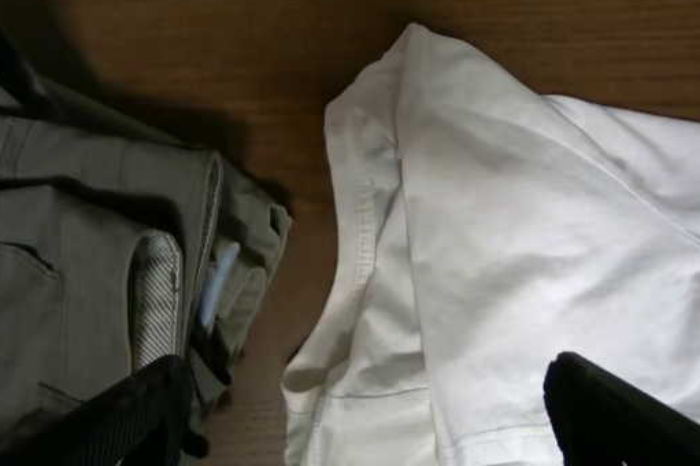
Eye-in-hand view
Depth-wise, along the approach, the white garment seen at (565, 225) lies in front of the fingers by 0.155 m.
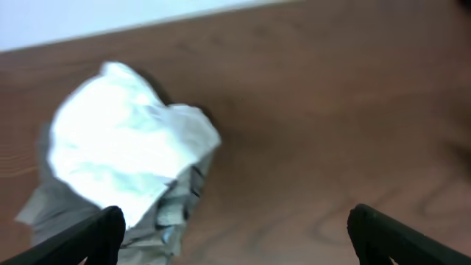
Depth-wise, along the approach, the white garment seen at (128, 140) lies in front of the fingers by 0.256 m.
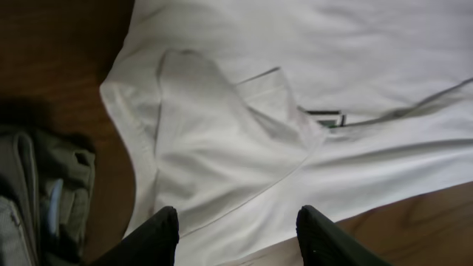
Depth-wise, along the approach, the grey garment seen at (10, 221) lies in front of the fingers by 0.056 m.
